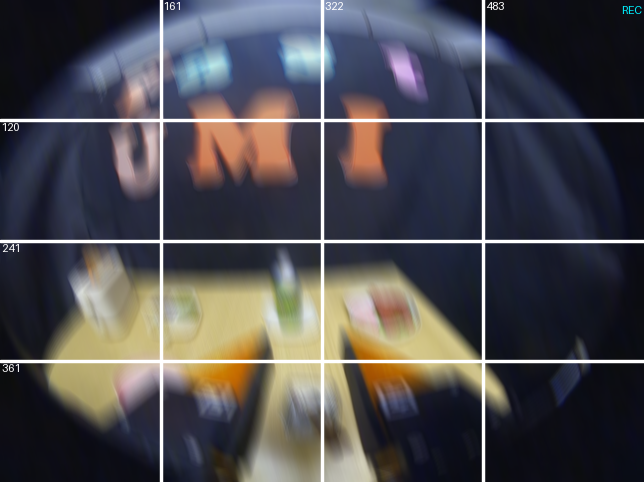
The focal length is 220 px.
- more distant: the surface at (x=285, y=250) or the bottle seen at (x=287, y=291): the surface at (x=285, y=250)
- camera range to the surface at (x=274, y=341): 45.9 cm
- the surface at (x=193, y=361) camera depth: 35.5 cm
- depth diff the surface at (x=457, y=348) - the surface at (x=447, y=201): -27.4 cm
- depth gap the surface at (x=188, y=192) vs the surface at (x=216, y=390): 56.8 cm
